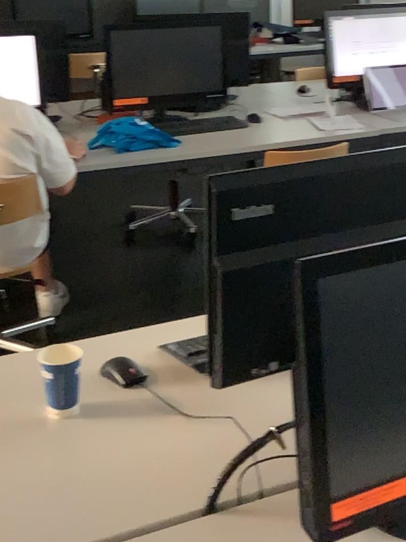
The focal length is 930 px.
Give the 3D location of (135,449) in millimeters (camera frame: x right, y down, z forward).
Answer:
(-115, 306, 1639)

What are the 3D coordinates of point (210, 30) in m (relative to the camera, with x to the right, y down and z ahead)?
(0.03, -1.21, 4.62)

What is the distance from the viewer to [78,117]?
4563mm

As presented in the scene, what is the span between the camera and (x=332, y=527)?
129 cm

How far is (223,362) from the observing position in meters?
1.67

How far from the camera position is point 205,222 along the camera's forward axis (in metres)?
1.56

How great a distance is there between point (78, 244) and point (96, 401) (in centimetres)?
310

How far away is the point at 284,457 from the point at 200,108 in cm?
297

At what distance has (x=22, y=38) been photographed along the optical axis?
154 inches

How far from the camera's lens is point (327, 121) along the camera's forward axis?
14.0 feet

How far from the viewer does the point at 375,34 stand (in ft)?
15.2

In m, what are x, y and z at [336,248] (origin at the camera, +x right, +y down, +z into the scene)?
(0.18, -0.03, 1.28)

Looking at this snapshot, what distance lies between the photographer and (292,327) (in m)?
1.20

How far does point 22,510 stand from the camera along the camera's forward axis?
1.46m
